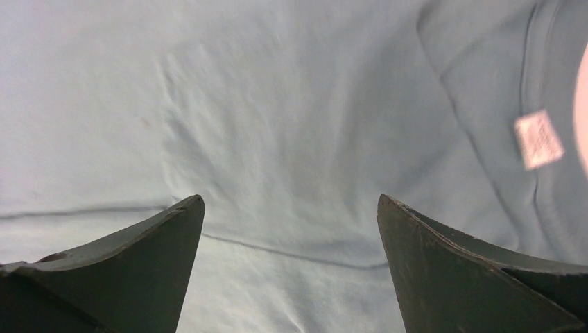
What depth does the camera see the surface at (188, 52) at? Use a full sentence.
The z-distance from the camera to the surface at (188, 52) is 21.8 centimeters.

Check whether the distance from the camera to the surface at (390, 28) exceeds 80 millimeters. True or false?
true

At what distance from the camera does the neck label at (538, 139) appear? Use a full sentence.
From the lens, the neck label at (538, 139) is about 16.6 centimeters away.

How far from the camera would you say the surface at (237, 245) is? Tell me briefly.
The surface at (237, 245) is at a depth of 22.7 centimeters.

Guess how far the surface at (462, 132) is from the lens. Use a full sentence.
The camera sees the surface at (462, 132) at a depth of 17.6 centimeters.

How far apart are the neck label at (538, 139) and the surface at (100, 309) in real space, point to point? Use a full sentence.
The direct distance between the neck label at (538, 139) and the surface at (100, 309) works out to 21.3 centimeters.

